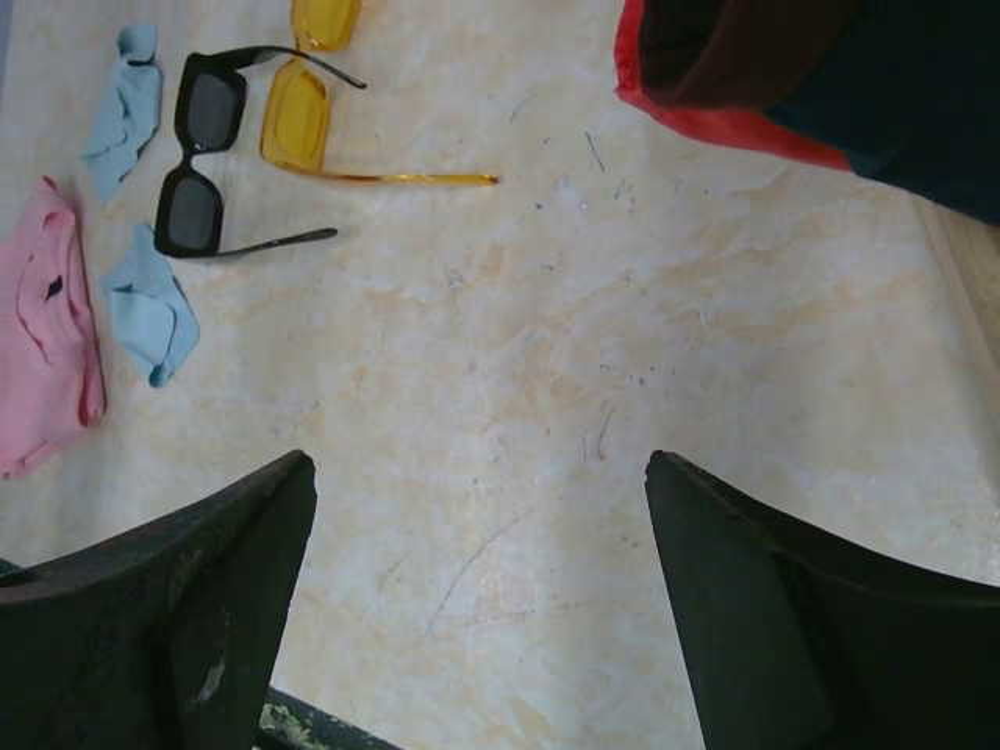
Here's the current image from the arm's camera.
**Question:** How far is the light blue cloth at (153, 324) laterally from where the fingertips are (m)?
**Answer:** Left by 0.273 m

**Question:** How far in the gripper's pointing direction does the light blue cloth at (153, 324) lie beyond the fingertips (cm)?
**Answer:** 26.8 cm

